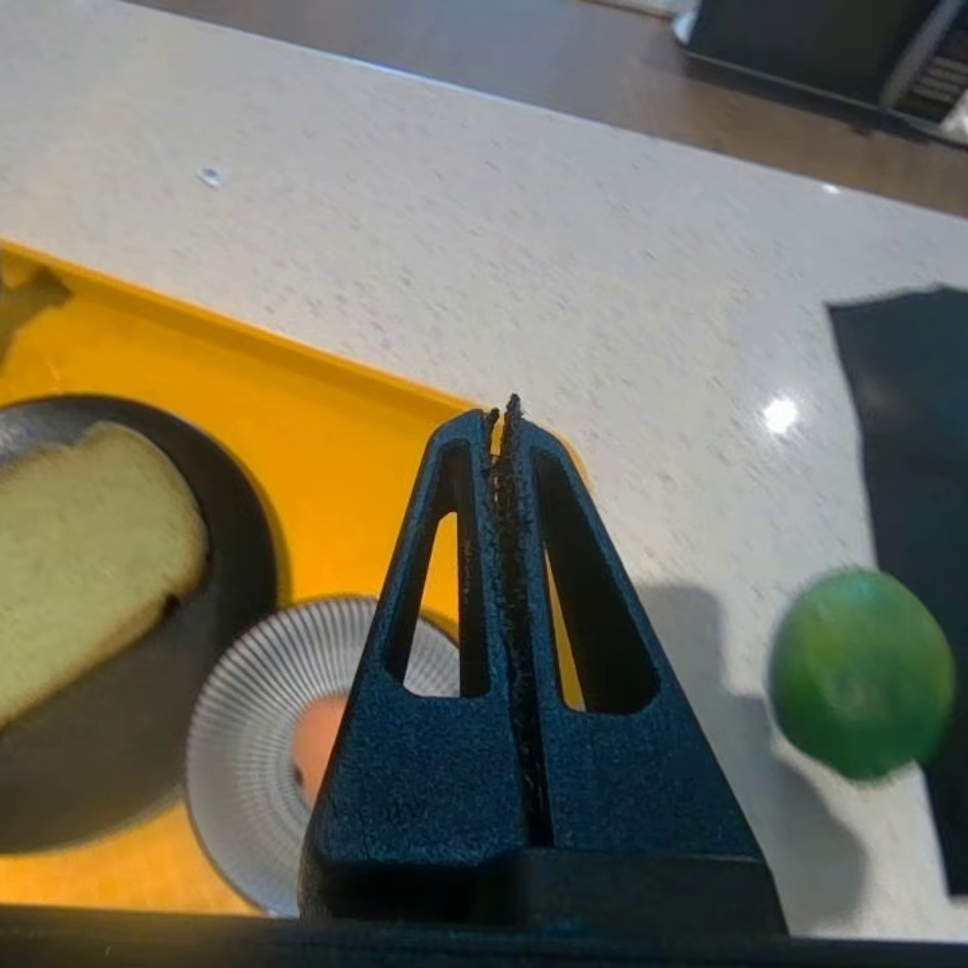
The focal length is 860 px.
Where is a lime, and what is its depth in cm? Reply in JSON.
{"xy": [862, 663], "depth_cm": 31.9}
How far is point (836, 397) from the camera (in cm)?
42.3
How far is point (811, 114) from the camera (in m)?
1.504
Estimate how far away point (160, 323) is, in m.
0.443
